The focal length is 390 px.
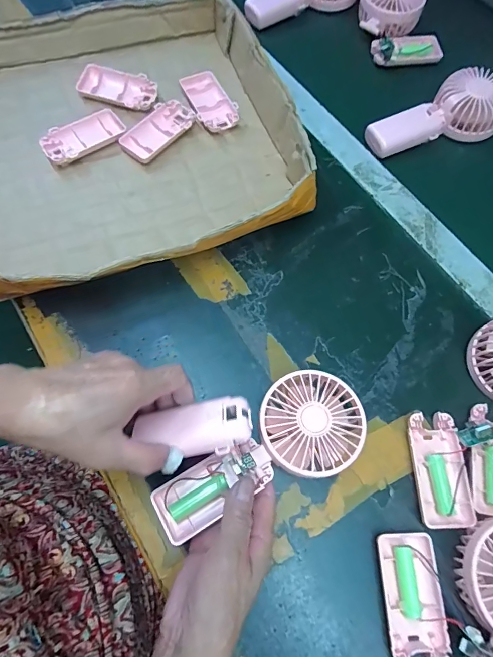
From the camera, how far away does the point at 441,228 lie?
1.467 ft

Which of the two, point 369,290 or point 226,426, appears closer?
point 226,426

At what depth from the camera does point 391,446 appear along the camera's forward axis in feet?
1.174

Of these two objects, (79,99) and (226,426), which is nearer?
(226,426)

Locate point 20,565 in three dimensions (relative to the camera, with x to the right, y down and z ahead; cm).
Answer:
(-14.9, 15.7, 26.1)

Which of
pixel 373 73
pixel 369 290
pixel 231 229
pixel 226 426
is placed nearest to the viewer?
pixel 226 426

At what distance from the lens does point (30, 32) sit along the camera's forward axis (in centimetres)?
51.1

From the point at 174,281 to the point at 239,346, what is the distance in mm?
100

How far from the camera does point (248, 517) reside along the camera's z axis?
0.280 metres

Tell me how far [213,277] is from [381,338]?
0.605ft

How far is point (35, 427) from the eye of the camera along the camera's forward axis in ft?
0.799

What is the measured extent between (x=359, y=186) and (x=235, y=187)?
0.149 meters

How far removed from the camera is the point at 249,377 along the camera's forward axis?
379 millimetres

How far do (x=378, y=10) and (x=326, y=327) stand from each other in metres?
0.486

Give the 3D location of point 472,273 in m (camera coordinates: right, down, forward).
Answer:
(0.245, -0.060, 0.424)

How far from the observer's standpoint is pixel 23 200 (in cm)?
45.1

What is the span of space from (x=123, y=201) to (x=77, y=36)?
26.3 cm

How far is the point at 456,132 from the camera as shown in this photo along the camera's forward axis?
0.497 meters

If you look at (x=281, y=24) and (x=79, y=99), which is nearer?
(x=79, y=99)

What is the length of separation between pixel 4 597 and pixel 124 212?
358 mm

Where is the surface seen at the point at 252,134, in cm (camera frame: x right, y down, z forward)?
(0.8, -24.5, 50.2)

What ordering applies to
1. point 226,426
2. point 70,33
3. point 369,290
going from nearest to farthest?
point 226,426 → point 369,290 → point 70,33

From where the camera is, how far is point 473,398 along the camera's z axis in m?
0.372
